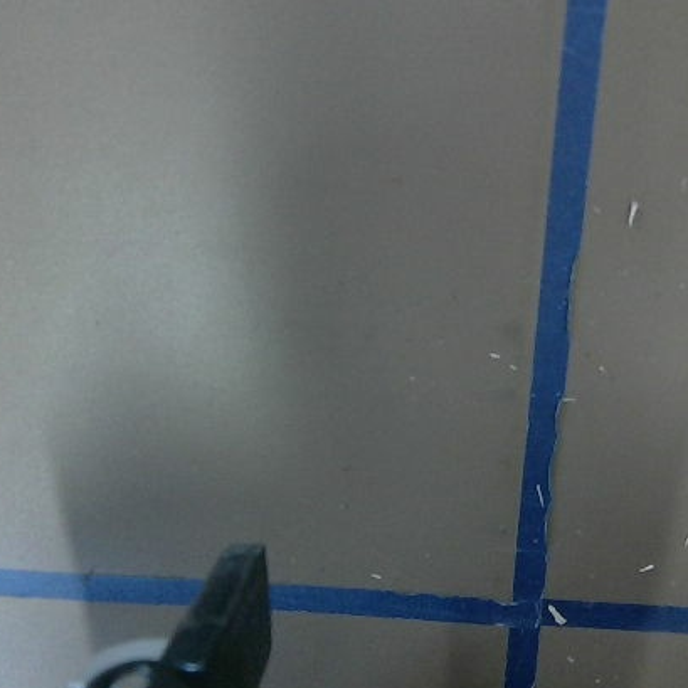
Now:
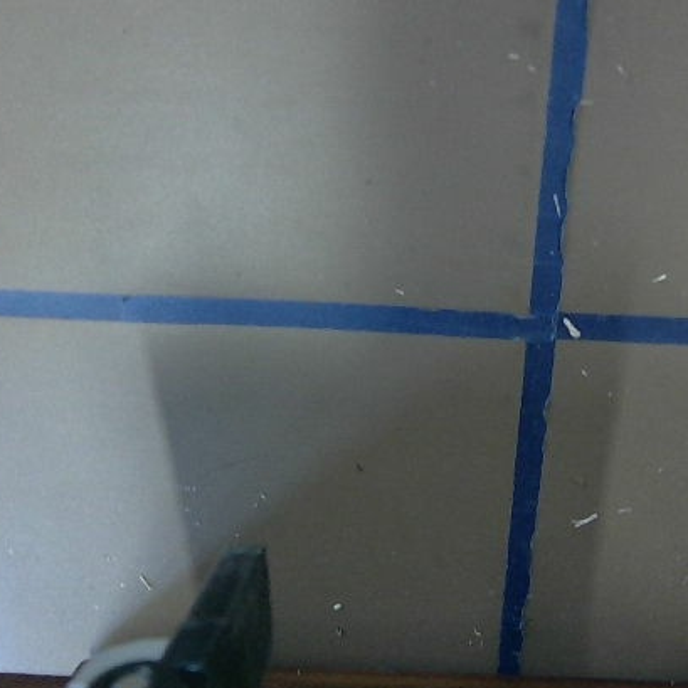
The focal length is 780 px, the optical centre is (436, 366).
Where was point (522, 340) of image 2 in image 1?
[505, 626]
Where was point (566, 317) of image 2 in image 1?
[550, 604]
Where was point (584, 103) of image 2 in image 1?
[566, 402]
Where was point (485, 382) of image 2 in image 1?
[465, 667]
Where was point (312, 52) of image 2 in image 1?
[290, 349]
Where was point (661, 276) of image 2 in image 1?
[649, 566]
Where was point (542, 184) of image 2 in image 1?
[524, 475]
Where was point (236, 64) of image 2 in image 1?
[213, 358]
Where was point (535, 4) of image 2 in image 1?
[516, 311]
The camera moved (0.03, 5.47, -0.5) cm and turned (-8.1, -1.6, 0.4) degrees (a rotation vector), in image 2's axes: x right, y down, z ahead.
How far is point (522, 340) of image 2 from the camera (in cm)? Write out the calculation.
Match in image 1: (505, 626)
Lens distortion: small
With the camera's turn undone = (505, 626) rotated by (8.1, 1.6, -0.4) degrees = (526, 508)
Parallax in y = 508 − 340 = 168 px
Pixels from centre = 508 − 366 = 142 px
Depth = (focal length × move down − pixels from centre × move ahead) / parallax = (780 × 5.47 − 142 × (-0.5)) / 168 = (4266.6 − (-71)) / 168 = 4337.6 / 168 = 25.8 cm
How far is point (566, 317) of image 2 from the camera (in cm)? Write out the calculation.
Match in image 1: (550, 604)
Lens distortion: small
With the camera's turn undone = (550, 604) rotated by (8.1, 1.6, -0.4) degrees = (570, 488)
Parallax in y = 488 − 317 = 171 px
Pixels from centre = 488 − 366 = 122 px
Depth = (focal length × move down − pixels from centre × move ahead) / parallax = (780 × 5.47 − 122 × (-0.5)) / 171 = (4266.6 − (-61)) / 171 = 4327.6 / 171 = 25.3 cm
